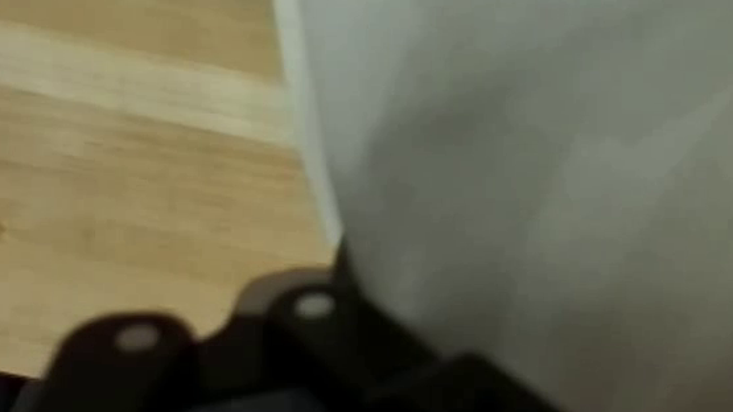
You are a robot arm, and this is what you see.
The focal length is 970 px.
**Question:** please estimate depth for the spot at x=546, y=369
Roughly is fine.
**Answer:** about 14 centimetres

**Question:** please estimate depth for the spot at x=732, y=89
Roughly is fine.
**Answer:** about 15 centimetres

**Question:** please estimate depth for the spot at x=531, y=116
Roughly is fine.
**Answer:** about 16 centimetres

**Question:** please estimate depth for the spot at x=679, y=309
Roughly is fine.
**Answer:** about 14 centimetres

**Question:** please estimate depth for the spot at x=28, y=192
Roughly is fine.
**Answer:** about 32 centimetres

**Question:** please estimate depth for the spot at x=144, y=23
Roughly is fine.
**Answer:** about 25 centimetres

